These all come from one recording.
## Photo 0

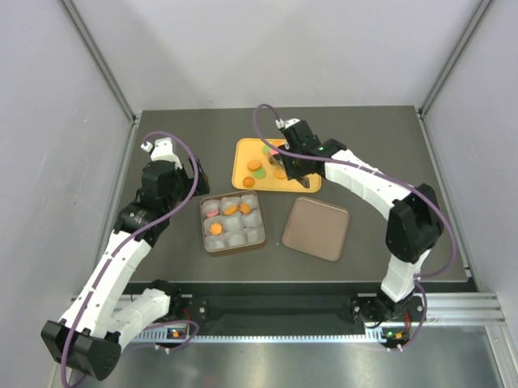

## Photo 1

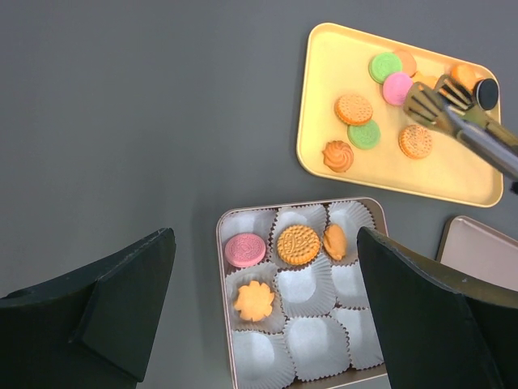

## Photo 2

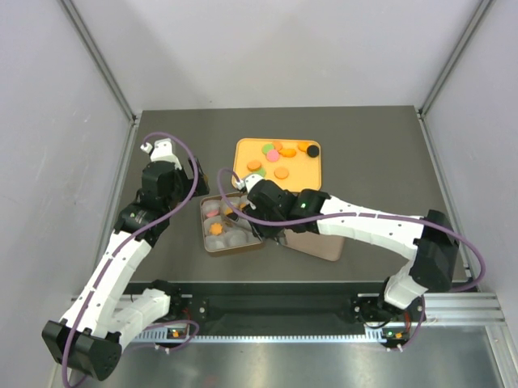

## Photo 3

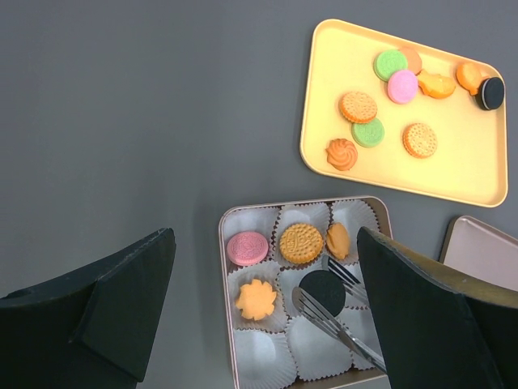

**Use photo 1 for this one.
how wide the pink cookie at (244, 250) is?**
roughly 0.043m

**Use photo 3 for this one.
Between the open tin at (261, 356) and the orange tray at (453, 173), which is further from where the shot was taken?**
I think the orange tray.

